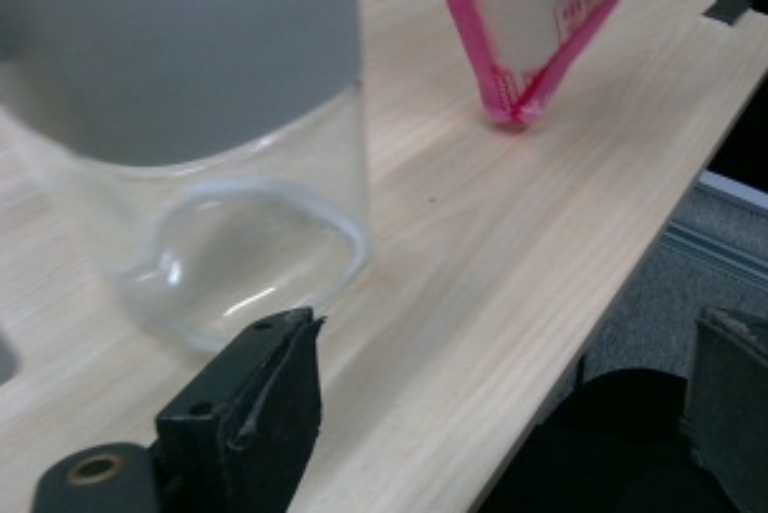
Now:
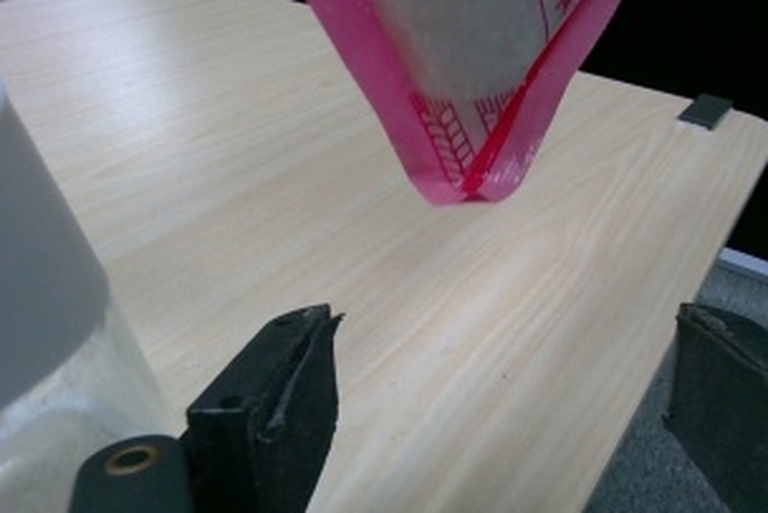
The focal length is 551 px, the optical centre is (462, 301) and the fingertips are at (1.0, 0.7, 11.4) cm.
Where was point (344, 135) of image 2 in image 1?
[416, 11]
